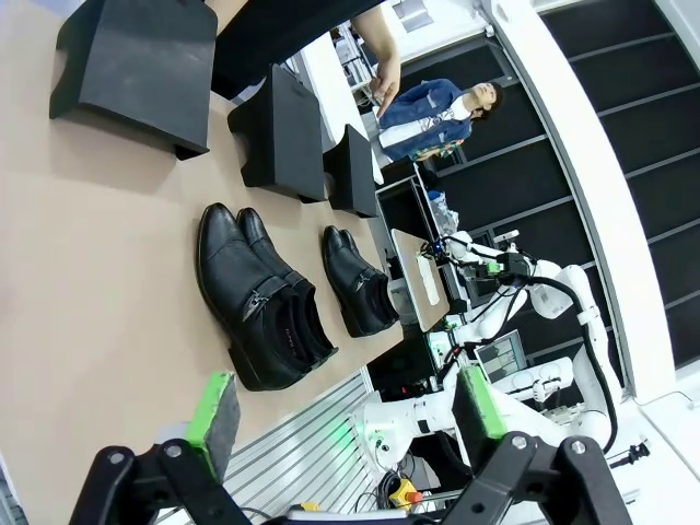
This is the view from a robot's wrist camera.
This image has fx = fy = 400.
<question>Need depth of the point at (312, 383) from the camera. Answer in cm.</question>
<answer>About 67.5 cm</answer>
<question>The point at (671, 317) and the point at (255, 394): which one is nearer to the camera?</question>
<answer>The point at (255, 394)</answer>
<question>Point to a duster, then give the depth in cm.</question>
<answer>I don't see any duster in this image.</answer>
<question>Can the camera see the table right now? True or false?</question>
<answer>True</answer>
